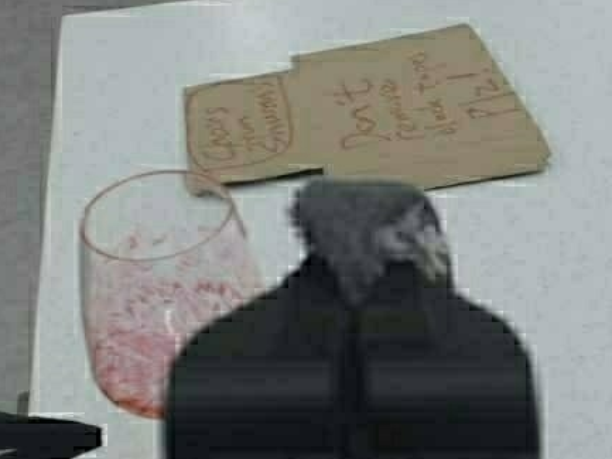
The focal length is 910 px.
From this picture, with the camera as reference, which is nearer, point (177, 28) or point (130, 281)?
point (130, 281)

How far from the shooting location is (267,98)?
2.666ft

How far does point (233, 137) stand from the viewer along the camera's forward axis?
0.765 meters

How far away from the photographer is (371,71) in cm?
83.1

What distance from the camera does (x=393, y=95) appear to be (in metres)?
0.793

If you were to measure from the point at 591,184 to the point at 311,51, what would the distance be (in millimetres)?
330

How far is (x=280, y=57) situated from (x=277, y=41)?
36mm

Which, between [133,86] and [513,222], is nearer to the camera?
[513,222]

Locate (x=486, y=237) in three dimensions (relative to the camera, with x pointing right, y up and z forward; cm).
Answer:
(12.8, -0.6, 64.1)

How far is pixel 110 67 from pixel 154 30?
8.3 cm

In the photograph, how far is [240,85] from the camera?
836 mm

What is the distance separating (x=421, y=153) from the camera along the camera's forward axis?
28.32 inches

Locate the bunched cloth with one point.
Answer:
(365, 232)

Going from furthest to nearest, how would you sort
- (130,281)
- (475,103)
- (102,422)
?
1. (475,103)
2. (102,422)
3. (130,281)

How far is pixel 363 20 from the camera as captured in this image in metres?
0.933

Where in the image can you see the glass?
[164, 291]

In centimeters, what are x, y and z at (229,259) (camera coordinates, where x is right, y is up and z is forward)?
(-2.9, -1.1, 35.3)

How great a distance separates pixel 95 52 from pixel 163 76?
9.8 centimetres

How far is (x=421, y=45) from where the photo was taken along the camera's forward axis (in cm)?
86.1
